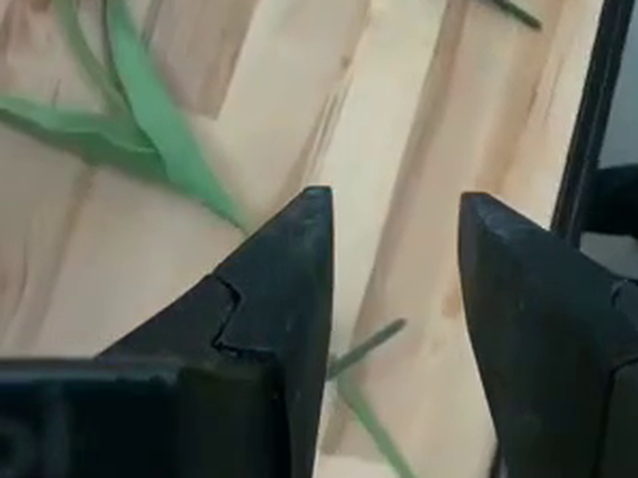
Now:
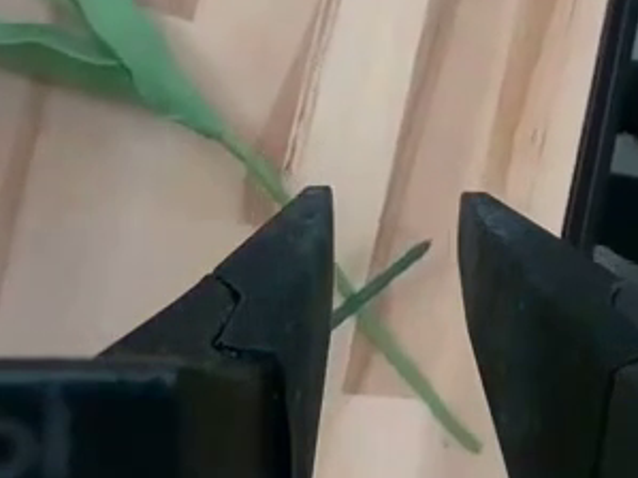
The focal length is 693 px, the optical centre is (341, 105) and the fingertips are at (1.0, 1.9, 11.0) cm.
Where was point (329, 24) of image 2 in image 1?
[331, 127]
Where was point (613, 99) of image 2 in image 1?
[579, 202]
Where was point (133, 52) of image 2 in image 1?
[166, 142]
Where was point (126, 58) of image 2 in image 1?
[160, 147]
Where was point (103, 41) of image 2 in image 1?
[143, 132]
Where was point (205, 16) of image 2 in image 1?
[227, 116]
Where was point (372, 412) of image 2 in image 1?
[347, 471]
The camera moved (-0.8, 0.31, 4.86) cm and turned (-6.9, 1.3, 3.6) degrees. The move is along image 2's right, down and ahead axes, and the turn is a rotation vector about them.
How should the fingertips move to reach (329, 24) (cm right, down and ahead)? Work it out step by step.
Same point in image 1: (331, 127)
Lens distortion: small
Corrected for the turn = (331, 127) rotated by (6.9, -1.3, -3.6) degrees = (314, 44)
Parallax in y = 44 − 24 = 20 px
Pixels from centre = 44 − 105 = -61 px
Depth = (focal length × move down − pixels from centre × move ahead) / parallax = (693 × 0.31 − (-61) × 4.86) / 20 = (214.83 − (-296.46)) / 20 = 511.29 / 20 = 25.6 cm
Right of the camera = (x − centre x) × depth / focal length = (329 − 341) × 25.6 / 693 = -0.4 cm
Down from the camera = (y − centre y) × depth / focal length = (24 − 105) × 25.6 / 693 = -3.0 cm
From the fingertips = (right, down, depth) − fingertips = (-0.4, -3.0, 25.6) − (1.0, 1.9, 11.0) = (-1.4, -4.9, 14.6) cm
Is that point where the fingertips would close? no
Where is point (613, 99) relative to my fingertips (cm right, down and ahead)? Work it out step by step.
Same point in image 1: (579, 202)
Lens distortion: small
Corrected for the turn = (579, 202) rotated by (6.9, -1.3, -3.6) degrees = (563, 103)
Parallax in x = 563 − 613 = -50 px
Pixels from centre = 563 − 341 = 222 px
Depth = (focal length × move right − pixels from centre × move ahead) / parallax = (693 × (-0.8) − 222 × 4.86) / (-50) = (-554.4 − 1078.92) / (-50) = -1633.32 / (-50) = 32.7 cm
Right of the camera = (x − centre x) × depth / focal length = (613 − 341) × 32.7 / 693 = 12.8 cm
Down from the camera = (y − centre y) × depth / focal length = (99 − 105) × 32.7 / 693 = -0.3 cm
From the fingertips = (right, down, depth) − fingertips = (12.8, -0.3, 32.7) − (1.0, 1.9, 11.0) = (11.8, -2.2, 21.7) cm
Is that point where the fingertips would close? no
